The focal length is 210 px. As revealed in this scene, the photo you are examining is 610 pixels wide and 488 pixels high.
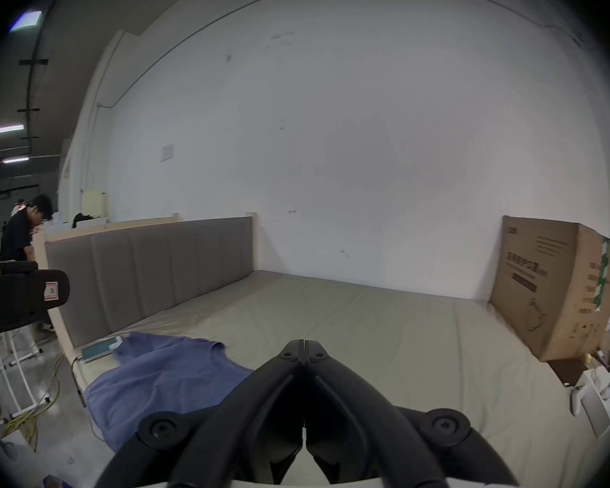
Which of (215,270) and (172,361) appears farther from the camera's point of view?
(215,270)

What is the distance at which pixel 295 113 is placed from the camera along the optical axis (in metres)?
1.130

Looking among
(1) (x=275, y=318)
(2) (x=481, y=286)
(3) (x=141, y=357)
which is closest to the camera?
(3) (x=141, y=357)

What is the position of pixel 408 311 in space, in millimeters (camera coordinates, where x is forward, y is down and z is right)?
(789, 287, 452)

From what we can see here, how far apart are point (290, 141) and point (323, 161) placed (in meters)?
0.254

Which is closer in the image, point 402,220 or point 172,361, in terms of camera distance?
point 172,361

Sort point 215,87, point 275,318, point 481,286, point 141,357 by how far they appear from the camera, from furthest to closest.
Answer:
1. point 215,87
2. point 481,286
3. point 275,318
4. point 141,357

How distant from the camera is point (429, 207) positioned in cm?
95.1

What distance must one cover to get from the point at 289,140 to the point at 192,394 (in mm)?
1296

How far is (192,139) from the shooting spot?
4.772 ft

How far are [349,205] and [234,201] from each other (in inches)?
31.17

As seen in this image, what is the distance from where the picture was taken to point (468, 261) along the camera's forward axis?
0.897 m

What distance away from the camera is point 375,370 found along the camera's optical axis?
0.453 m

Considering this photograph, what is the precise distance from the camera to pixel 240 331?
61.5 cm

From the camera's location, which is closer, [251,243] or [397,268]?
[397,268]

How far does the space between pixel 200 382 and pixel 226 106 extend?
5.636ft

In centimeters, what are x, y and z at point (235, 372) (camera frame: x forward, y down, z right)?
(42.6, 31.9, -17.3)

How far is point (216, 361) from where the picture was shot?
449 mm

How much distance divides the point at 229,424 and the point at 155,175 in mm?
2374

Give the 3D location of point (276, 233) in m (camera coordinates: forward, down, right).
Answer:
(1.288, -0.067, -0.180)

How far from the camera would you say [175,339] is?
1.635 ft

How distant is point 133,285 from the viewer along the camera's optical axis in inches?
22.15

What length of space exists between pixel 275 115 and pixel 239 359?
4.418 ft
